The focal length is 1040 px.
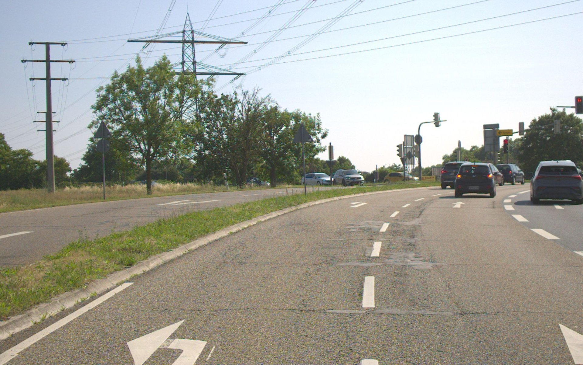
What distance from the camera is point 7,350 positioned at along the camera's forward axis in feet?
27.8

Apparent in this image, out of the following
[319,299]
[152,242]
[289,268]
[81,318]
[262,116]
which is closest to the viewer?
[81,318]

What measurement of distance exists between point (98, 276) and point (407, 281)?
4.00 m

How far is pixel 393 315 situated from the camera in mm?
10406

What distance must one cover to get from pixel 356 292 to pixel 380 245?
22.8 ft

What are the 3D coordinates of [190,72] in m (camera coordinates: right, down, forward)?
(-5.32, -5.67, 55.78)

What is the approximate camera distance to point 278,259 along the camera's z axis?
16.4m

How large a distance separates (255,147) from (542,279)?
5283cm

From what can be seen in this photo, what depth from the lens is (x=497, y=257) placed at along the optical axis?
16955 mm

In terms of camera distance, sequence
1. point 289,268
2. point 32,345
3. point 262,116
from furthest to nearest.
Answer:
point 262,116 > point 289,268 > point 32,345

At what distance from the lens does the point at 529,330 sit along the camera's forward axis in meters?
9.62

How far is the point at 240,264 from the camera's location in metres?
15.6

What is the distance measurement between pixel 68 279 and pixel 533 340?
230 inches

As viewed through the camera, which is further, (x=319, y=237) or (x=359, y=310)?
(x=319, y=237)

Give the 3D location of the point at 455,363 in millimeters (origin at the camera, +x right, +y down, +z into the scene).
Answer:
(1276, 1414, 8023)

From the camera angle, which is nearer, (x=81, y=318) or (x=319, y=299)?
(x=81, y=318)

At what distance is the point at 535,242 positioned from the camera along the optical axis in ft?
65.0

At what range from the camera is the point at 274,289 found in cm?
1255

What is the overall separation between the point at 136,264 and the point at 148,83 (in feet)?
125

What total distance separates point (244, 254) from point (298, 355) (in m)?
9.03

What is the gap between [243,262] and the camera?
1587 centimetres

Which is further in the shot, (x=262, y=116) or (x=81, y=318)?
(x=262, y=116)

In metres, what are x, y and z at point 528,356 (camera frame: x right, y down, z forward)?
(1.91, 1.41, 8.33)
